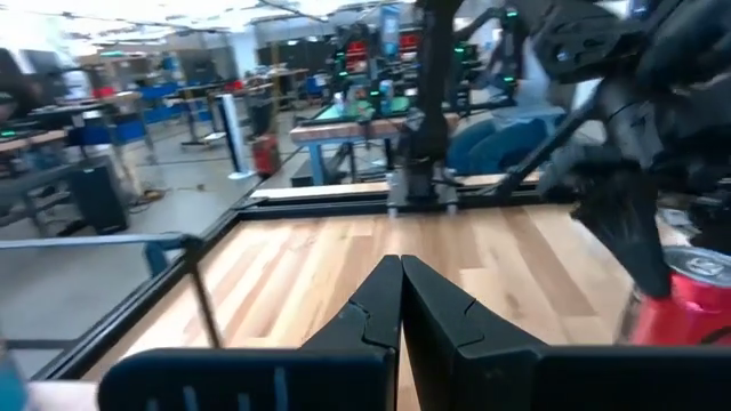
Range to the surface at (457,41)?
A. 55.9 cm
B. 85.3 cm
A.
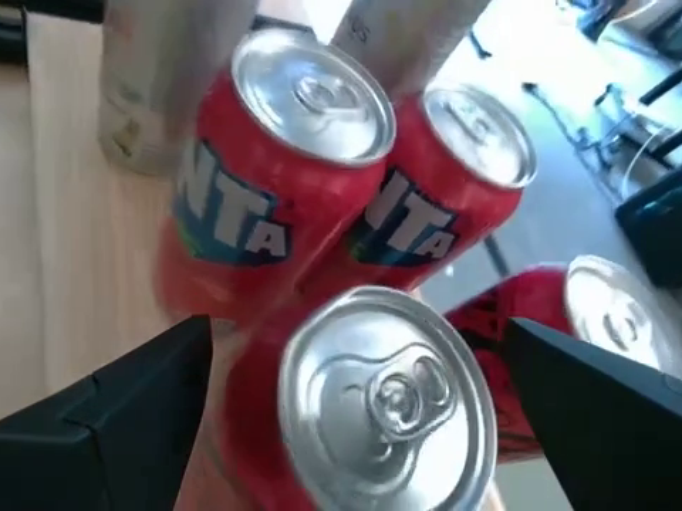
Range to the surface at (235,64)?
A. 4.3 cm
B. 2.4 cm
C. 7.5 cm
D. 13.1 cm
D.
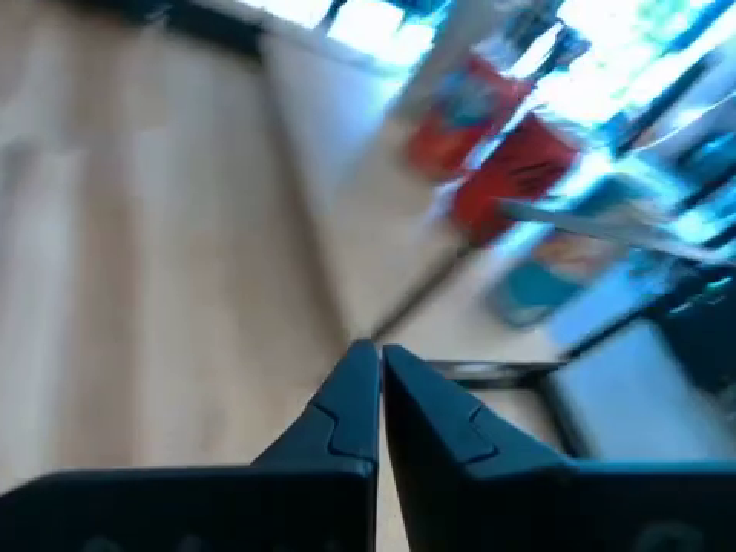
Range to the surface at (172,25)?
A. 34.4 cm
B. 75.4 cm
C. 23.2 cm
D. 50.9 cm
D.
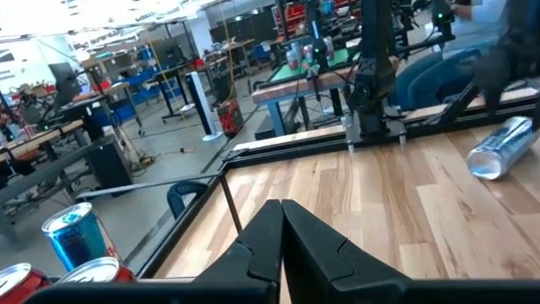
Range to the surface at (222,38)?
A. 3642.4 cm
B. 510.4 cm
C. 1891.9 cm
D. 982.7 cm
B.
